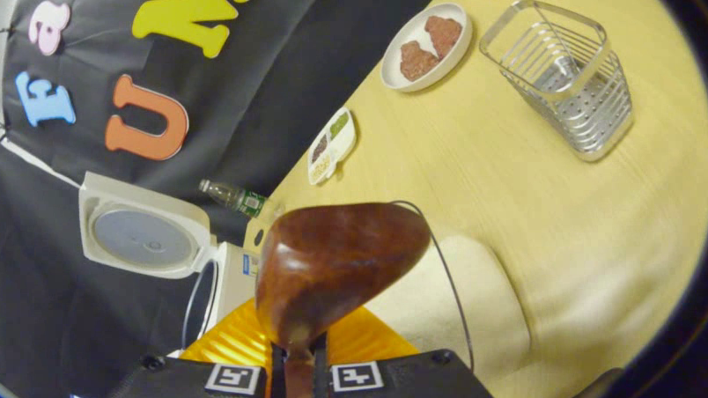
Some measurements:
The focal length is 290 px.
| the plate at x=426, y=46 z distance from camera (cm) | 41.3 |
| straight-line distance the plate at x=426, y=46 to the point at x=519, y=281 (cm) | 42.5 |
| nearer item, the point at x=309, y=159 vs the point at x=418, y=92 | point at x=418, y=92 |
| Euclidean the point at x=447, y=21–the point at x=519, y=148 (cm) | 30.8 |
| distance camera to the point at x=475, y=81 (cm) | 31.5 |
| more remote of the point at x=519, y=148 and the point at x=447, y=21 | point at x=447, y=21 |
